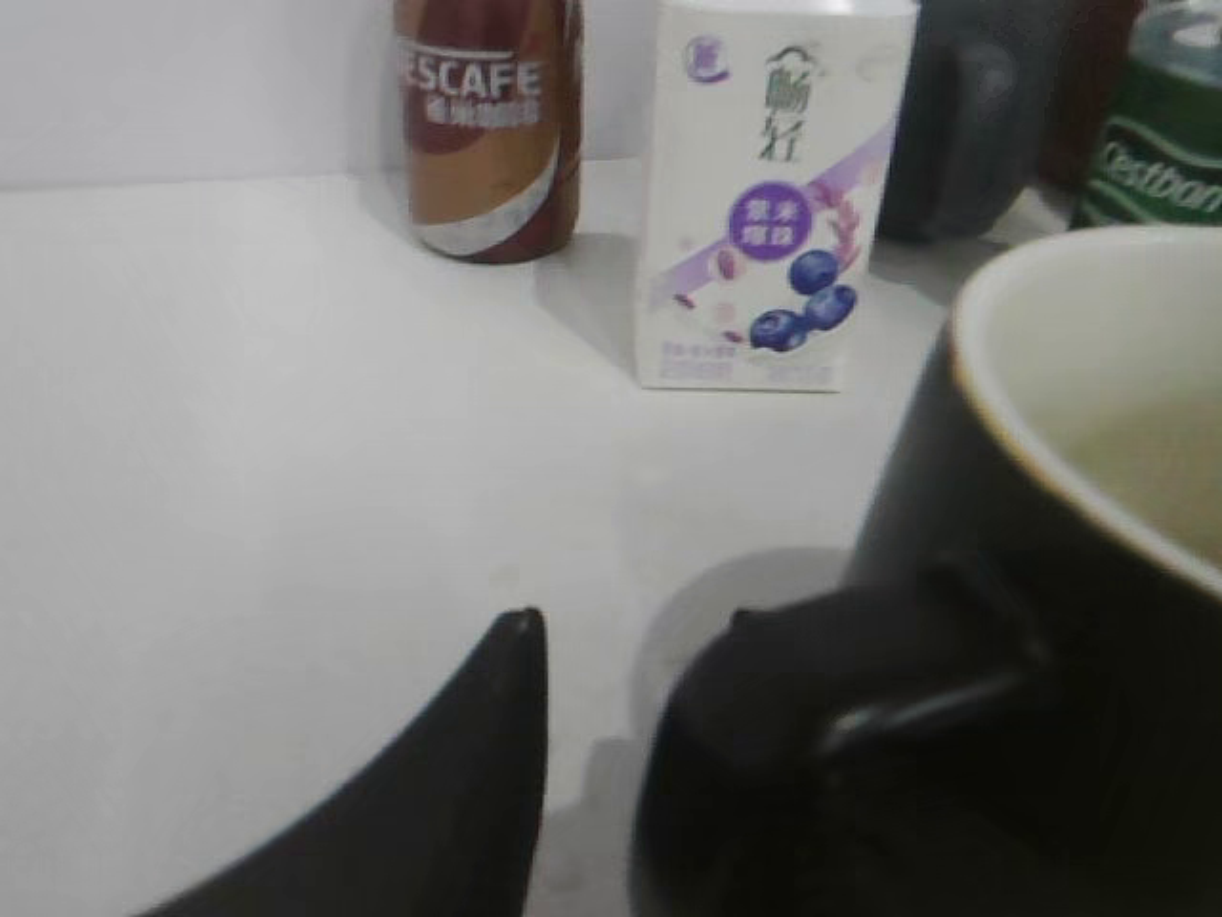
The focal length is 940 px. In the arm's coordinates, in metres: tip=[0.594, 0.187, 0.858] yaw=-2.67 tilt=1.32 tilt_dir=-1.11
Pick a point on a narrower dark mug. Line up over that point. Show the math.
Narrower dark mug: at (974, 734)
Spot straight below the gripper: (609, 836)
Offset right in the image: about 0.026 m
Offset up in the image: about -0.030 m (measured parallel to the ground, though from here the point appears above the landing spot)
Image right, in the arm's axes = (cos(yaw), sin(yaw)) = (cos(-2.67), sin(-2.67)) = (-0.891, -0.454)
Image up, in the arm's axes = (-sin(yaw), cos(yaw)) = (0.454, -0.891)
Move = offset right * image right + offset up * image up = 0.026 * (-0.891, -0.454) + (-0.030) * (0.454, -0.891) = (-0.037, 0.015) m
Goal = tip + move = (0.594, 0.187) + (-0.037, 0.015) = (0.557, 0.202) m
Distance to move = sqrt((-0.037)^2 + 0.015^2) = 0.040 m
Lined up to begin with (within 0.02 m)? 0.040 >= 0.02, so no
